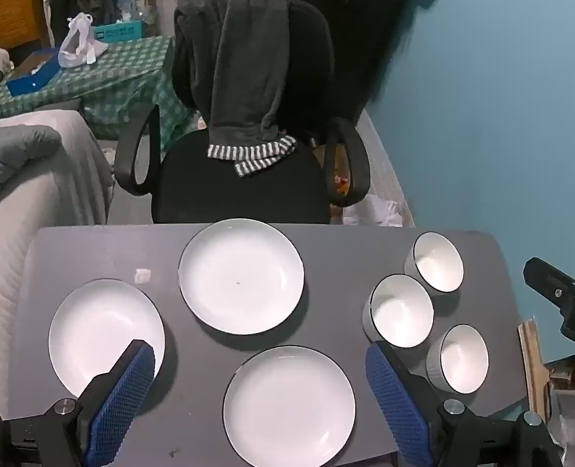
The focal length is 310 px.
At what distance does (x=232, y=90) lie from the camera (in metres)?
0.776

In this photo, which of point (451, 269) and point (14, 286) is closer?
point (451, 269)

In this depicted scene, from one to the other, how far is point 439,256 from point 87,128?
122.8 cm

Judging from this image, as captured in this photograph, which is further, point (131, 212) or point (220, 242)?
point (131, 212)

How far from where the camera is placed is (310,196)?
820 mm

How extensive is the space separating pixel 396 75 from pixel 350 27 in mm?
230

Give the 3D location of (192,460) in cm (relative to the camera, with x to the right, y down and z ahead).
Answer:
(-11.3, 28.4, 29.5)

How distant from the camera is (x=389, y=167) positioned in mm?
1064

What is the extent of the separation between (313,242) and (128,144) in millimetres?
466

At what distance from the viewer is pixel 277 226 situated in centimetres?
49.1

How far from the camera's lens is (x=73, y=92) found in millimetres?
1076

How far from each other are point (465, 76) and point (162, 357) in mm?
890

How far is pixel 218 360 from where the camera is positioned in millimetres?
372

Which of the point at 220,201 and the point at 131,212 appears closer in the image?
the point at 220,201

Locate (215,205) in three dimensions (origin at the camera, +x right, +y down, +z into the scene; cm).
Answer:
(-17.7, -7.0, 74.8)

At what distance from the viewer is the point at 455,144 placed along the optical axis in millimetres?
719

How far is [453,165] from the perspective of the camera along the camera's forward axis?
738mm
